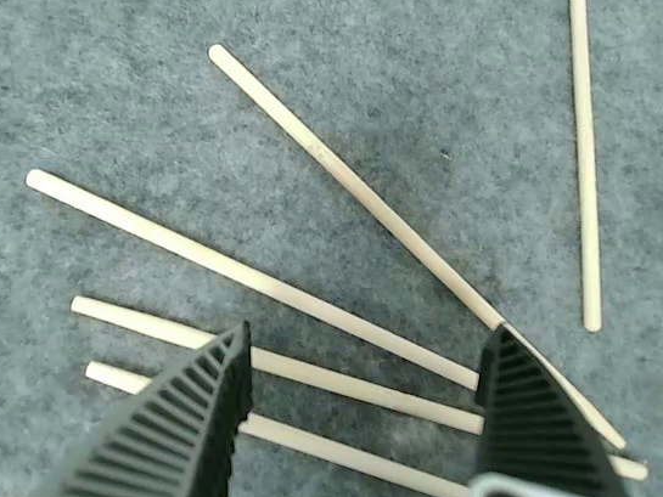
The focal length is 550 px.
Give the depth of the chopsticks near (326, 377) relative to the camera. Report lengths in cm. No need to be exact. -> approx. 15 centimeters
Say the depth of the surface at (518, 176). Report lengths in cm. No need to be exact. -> approx. 18 centimeters
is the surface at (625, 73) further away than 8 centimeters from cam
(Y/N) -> Y
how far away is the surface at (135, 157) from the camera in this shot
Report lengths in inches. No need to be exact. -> approx. 6 inches
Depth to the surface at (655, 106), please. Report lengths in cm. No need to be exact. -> approx. 20 centimeters
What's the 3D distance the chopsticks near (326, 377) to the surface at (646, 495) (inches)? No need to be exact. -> approx. 4 inches
